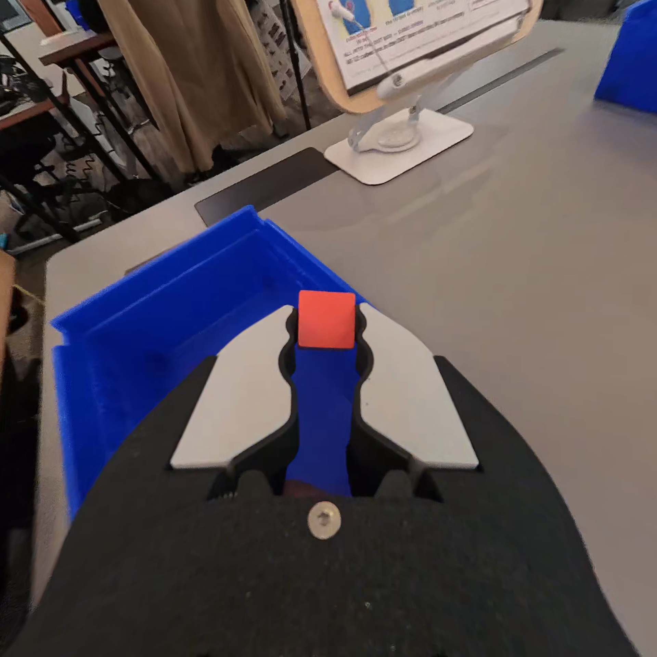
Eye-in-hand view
**Tell me how far into the scene the spot at (x=523, y=157) sits, measured from the camera. Use millimeters. Answer in JSON.**
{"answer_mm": 413}

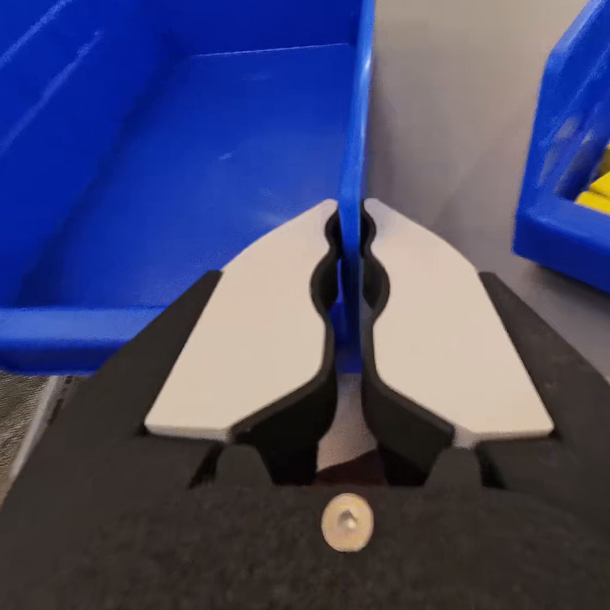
**Tell me how far into the scene the spot at (x=380, y=139) sits, measured from the camera. Use millimeters. Answer in JSON.**
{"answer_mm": 253}

